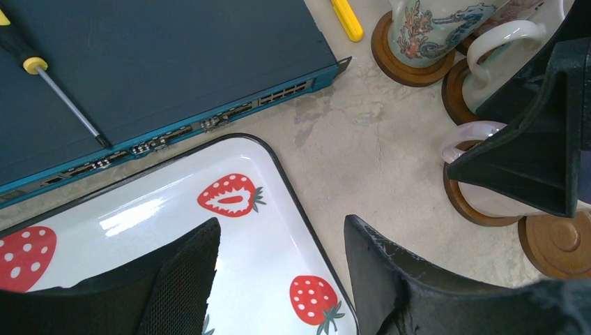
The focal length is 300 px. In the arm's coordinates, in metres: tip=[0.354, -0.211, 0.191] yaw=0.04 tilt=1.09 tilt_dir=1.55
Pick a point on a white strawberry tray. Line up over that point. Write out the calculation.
White strawberry tray: pixel (277, 293)
Where the gripper would land: (272, 236)
Error right in the picture ≈ 0.007 m
Error up in the picture ≈ -0.056 m
Picture right, in the arm's axes = (cos(yaw), sin(yaw)) = (cos(0.04), sin(0.04)) = (0.999, 0.040)
Picture up, in the arm's axes = (-sin(yaw), cos(yaw)) = (-0.040, 0.999)
Move = error right × picture right + error up × picture up = 0.007 × (0.999, 0.040) + (-0.056) × (-0.040, 0.999) = (0.009, -0.056) m
Target = tip + move = (0.354, -0.211) + (0.009, -0.056) = (0.363, -0.267) m
Distance to move = √(0.009² + (-0.056)²) = 0.057 m
Lined up already (within 0.02 m)? 0.057 ≥ 0.02, so no
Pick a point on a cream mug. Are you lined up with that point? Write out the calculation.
Cream mug: pixel (433, 24)
Where the gripper would land: (272, 236)
Error right in the picture ≈ 0.153 m
Error up in the picture ≈ 0.202 m
Picture right, in the arm's axes = (cos(yaw), sin(yaw)) = (cos(0.04), sin(0.04)) = (0.999, 0.040)
Picture up, in the arm's axes = (-sin(yaw), cos(yaw)) = (-0.040, 0.999)
Move = error right × picture right + error up × picture up = 0.153 × (0.999, 0.040) + 0.202 × (-0.040, 0.999) = (0.145, 0.208) m
Target = tip + move = (0.354, -0.211) + (0.145, 0.208) = (0.499, -0.003) m
Distance to move = √(0.145² + 0.208²) = 0.254 m
Lined up (within 0.02 m)? 0.254 ≥ 0.02, so no
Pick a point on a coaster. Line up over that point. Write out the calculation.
Coaster: pixel (413, 77)
Where the gripper would land: (272, 236)
Error right in the picture ≈ 0.169 m
Error up in the picture ≈ 0.190 m
Picture right, in the arm's axes = (cos(yaw), sin(yaw)) = (cos(0.04), sin(0.04)) = (0.999, 0.040)
Picture up, in the arm's axes = (-sin(yaw), cos(yaw)) = (-0.040, 0.999)
Move = error right × picture right + error up × picture up = 0.169 × (0.999, 0.040) + 0.190 × (-0.040, 0.999) = (0.161, 0.197) m
Target = tip + move = (0.354, -0.211) + (0.161, 0.197) = (0.515, -0.014) m
Distance to move = √(0.161² + 0.197²) = 0.254 m
Lined up already (within 0.02 m)? 0.254 ≥ 0.02, so no
